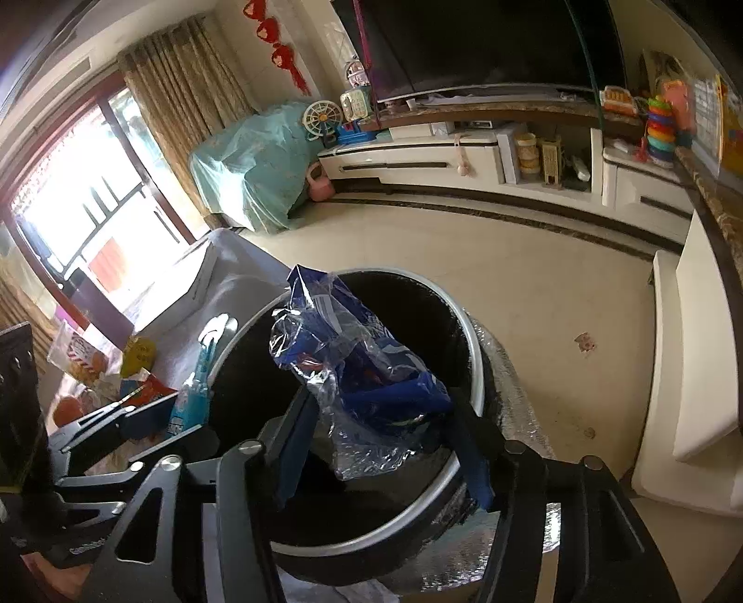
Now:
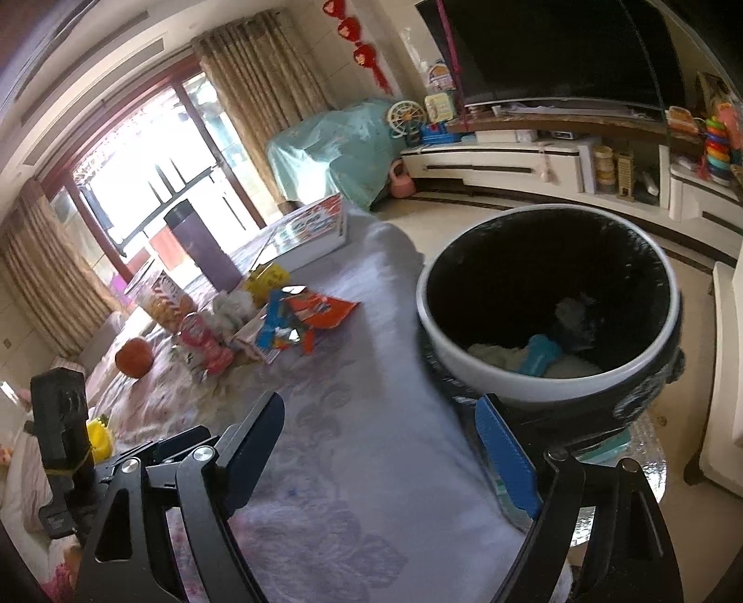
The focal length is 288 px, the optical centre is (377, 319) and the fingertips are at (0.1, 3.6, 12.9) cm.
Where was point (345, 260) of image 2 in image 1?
[192, 330]
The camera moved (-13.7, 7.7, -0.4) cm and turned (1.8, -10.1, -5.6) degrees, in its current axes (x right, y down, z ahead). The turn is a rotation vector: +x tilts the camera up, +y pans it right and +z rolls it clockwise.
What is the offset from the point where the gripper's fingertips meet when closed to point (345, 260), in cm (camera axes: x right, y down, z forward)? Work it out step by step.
Match in image 1: (192, 330)
Lens distortion: too large to triangulate
Depth by eye ~ 35.4 cm
Right of the camera ~ -4.0 cm
Down from the camera ~ -7.4 cm
From the fingertips = (right, down, depth) - fingertips = (-4.0, -7.4, 35.4) - (0.1, 3.6, 12.9) = (-4.1, -11.0, 22.5) cm
Would closing now pinch that exact spot? no
